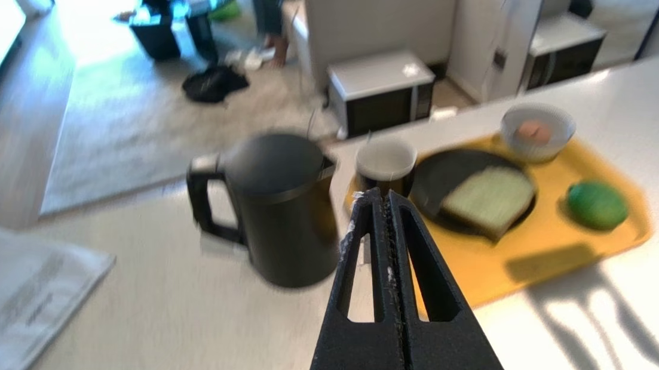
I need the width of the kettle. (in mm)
178 mm
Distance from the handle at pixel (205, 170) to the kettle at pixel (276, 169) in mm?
About 85 mm apart.
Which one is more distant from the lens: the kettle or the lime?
The lime is deeper.
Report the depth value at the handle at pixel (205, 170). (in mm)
The handle at pixel (205, 170) sits about 447 mm away.
